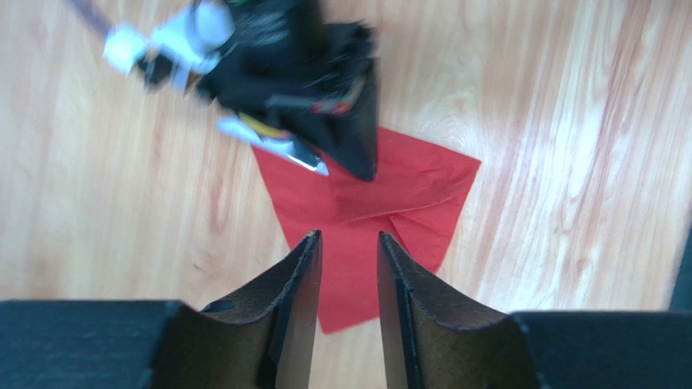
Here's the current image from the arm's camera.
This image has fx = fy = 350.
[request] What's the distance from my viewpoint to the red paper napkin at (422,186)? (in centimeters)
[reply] 28.2 cm
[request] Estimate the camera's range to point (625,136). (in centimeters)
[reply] 25.2 cm
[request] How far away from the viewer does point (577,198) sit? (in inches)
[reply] 10.2 in
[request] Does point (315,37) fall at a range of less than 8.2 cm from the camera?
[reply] No
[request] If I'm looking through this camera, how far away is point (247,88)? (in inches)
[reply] 7.9 in
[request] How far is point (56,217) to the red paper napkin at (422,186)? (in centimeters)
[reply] 38.3 cm
